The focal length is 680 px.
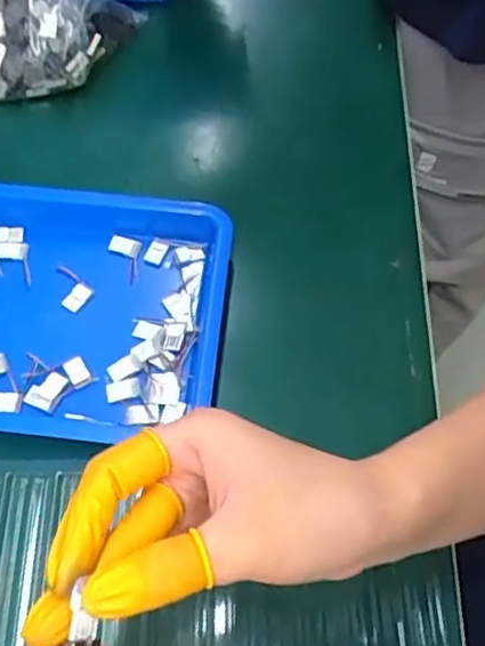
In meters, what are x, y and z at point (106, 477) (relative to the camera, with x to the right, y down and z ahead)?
(-0.047, 0.054, 0.234)

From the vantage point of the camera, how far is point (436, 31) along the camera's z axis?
1.786 ft

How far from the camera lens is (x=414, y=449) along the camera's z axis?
0.280m

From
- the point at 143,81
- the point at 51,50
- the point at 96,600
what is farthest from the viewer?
the point at 143,81

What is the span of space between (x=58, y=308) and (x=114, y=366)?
59 millimetres

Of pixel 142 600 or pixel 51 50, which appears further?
pixel 51 50

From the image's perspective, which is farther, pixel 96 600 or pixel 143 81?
pixel 143 81

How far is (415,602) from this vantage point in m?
0.354

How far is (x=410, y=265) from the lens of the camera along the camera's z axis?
45.5 centimetres

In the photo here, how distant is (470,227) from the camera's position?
712 mm

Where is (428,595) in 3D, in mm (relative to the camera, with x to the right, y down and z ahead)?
(97, 143, 356)

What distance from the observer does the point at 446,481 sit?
27.4cm

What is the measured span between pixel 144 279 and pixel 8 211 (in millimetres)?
108

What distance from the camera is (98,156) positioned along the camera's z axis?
0.584 meters

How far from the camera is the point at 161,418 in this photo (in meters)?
0.395

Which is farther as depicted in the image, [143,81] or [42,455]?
[143,81]

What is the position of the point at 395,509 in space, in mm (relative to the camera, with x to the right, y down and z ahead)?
(57, 70, 254)

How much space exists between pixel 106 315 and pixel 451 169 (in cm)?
37.7

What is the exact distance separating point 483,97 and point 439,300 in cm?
32.3

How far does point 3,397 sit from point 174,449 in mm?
194

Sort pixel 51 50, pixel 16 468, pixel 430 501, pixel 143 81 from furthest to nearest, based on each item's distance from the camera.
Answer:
pixel 143 81 > pixel 51 50 > pixel 16 468 > pixel 430 501

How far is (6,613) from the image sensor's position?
0.336m

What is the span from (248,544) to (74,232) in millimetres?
294
